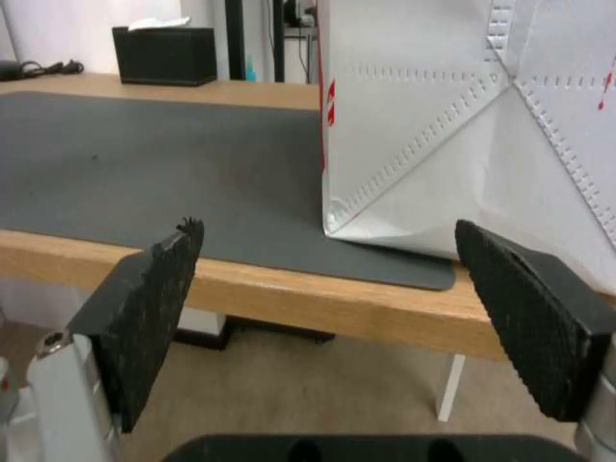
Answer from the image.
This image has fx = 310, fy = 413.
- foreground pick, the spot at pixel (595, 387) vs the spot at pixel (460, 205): The spot at pixel (595, 387)
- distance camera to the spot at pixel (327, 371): 46 in
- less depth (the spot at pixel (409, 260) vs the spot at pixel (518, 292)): The spot at pixel (518, 292)
